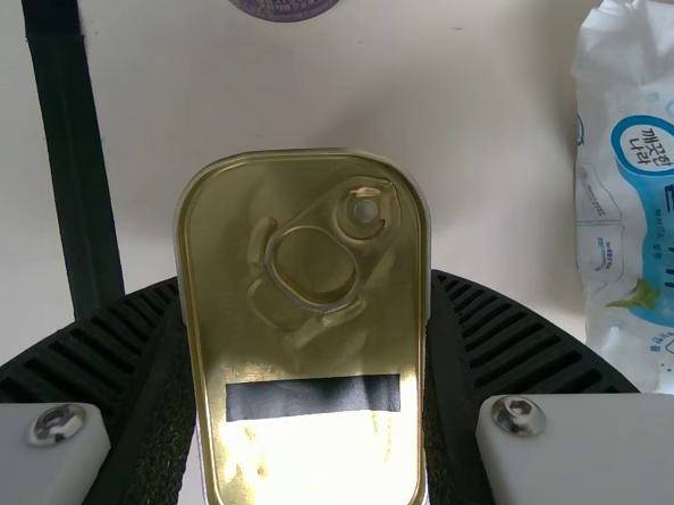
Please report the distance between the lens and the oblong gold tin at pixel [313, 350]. 9.9 cm
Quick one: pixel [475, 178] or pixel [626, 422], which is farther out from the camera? Pixel [475, 178]
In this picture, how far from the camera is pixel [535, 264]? 17.1 cm
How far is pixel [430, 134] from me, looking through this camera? 16.4 cm
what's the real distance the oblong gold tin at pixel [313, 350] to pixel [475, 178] 10.1 cm
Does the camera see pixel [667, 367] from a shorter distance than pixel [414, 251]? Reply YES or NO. NO
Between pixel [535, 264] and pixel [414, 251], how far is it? 9.4 cm
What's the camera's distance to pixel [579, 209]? 16.6 cm
